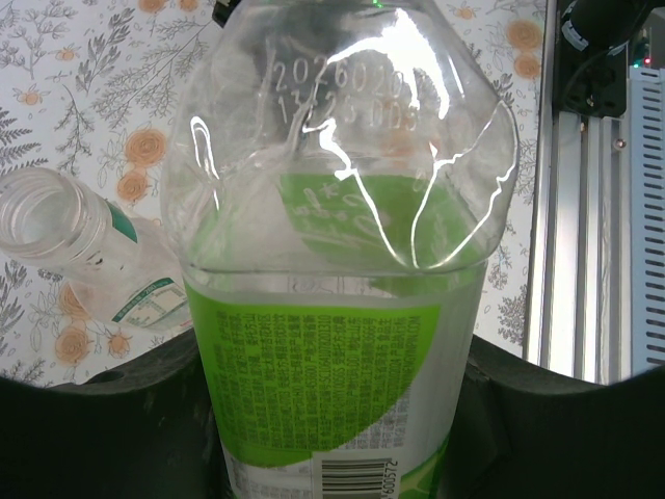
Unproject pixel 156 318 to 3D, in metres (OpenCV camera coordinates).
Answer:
(-0.111, 0.044, 0.261)

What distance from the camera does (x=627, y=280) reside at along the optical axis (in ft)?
1.195

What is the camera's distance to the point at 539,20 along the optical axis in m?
0.440

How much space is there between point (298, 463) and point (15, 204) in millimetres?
155

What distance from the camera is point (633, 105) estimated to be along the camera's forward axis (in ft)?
1.356

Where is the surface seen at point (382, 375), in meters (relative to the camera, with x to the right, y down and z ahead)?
(0.009, 0.020, 0.065)

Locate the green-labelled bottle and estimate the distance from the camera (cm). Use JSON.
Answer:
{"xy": [334, 400], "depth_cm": 6.8}

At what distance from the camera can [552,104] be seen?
412 millimetres

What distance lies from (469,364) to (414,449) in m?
0.020

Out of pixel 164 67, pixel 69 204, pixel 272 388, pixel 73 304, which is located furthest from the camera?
pixel 164 67

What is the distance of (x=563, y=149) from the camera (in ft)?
1.308

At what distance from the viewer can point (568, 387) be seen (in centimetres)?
6.7

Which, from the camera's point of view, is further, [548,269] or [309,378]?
[548,269]

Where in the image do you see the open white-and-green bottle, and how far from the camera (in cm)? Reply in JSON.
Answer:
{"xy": [78, 245], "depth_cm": 16.7}

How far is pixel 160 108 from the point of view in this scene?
1.309ft

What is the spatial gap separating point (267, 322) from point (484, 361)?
4.8cm

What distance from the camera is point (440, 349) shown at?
65mm

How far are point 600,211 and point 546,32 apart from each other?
0.207 meters

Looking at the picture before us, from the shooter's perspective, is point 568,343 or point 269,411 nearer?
point 269,411
